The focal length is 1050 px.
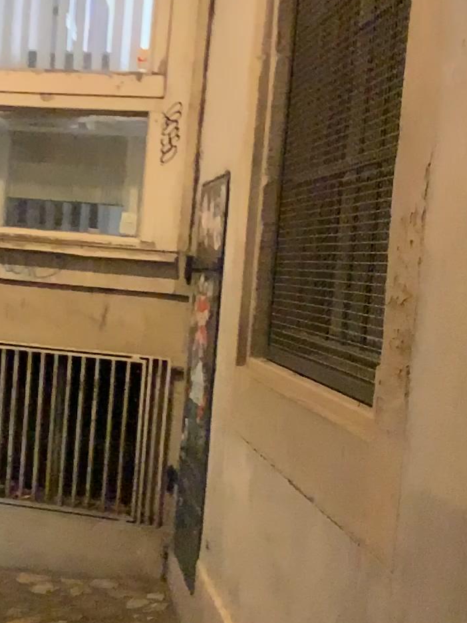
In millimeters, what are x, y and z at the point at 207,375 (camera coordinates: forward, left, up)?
(3148, 77, -191)

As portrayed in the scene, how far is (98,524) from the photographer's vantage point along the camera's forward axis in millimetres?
3802

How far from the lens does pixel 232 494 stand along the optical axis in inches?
102

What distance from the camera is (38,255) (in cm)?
376

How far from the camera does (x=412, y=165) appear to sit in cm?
143

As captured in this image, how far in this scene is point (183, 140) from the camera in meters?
3.56

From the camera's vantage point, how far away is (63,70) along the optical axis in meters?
4.16

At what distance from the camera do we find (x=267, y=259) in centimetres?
253

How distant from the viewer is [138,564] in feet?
12.2

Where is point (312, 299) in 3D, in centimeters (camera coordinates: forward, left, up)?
(223, -17, 2)

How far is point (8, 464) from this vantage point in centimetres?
386

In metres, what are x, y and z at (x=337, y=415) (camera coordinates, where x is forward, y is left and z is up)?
(1.74, -0.17, -0.17)
